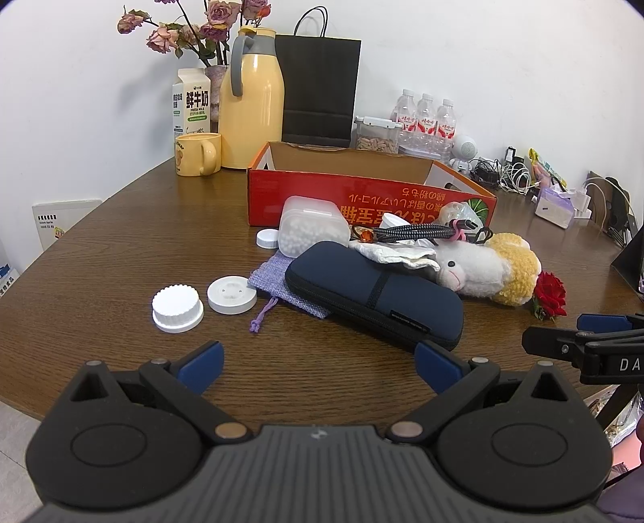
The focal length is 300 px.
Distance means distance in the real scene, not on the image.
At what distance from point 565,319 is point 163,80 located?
1040 mm

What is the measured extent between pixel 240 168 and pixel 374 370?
0.520 meters

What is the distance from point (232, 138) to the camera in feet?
1.813

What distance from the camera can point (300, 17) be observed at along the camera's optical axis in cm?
60.4

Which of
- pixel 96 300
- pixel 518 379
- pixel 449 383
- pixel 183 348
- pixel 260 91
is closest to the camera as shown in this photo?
pixel 518 379

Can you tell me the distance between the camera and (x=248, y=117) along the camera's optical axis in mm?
533

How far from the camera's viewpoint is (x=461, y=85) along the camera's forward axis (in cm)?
71.5

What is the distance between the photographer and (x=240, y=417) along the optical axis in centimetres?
15.3

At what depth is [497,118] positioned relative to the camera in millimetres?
766

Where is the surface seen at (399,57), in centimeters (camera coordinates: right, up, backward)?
(22.3, 60.0, -67.7)

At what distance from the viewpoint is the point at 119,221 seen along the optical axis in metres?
0.349

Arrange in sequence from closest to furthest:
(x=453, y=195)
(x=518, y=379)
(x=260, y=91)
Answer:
1. (x=518, y=379)
2. (x=453, y=195)
3. (x=260, y=91)

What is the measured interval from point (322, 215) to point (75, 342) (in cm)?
24.5

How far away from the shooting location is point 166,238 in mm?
319

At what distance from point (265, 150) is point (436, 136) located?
0.547 m

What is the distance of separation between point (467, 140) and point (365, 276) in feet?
2.531

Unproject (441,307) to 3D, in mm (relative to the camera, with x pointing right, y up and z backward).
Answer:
(90, -29, -212)

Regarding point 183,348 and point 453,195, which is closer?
point 183,348

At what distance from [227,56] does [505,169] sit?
86.9cm

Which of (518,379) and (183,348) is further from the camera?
(183,348)

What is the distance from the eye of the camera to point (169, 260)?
28.1 centimetres

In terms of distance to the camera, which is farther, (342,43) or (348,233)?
(342,43)

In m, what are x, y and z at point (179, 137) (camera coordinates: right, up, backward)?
(-0.290, 0.269, -0.526)
